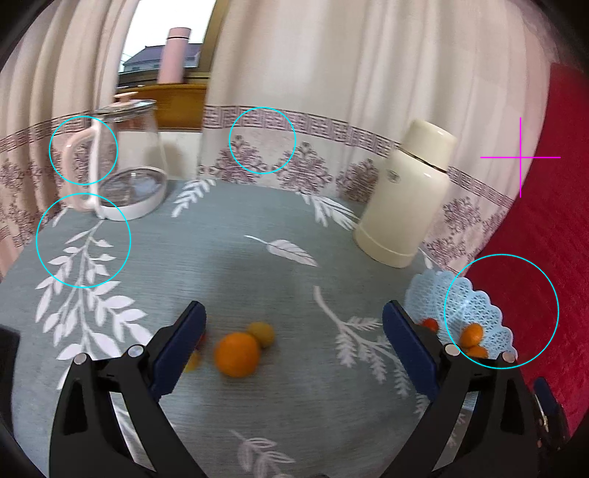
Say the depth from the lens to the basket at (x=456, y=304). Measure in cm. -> 27.3 centimeters
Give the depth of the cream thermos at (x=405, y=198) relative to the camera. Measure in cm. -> 31.1 centimeters
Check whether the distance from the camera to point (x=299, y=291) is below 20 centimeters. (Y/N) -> N
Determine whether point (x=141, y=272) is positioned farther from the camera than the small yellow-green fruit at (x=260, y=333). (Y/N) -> Y
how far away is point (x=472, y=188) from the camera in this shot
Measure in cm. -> 56.6 centimeters
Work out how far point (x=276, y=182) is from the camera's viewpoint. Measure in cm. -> 54.1 centimeters
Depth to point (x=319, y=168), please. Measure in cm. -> 51.3 centimeters
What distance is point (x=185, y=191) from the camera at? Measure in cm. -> 40.4 centimeters
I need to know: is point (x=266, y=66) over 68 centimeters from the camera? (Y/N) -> N
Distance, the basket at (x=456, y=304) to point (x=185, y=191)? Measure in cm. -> 52.1 centimeters
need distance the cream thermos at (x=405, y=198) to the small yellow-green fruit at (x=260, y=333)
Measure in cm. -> 27.6 centimeters
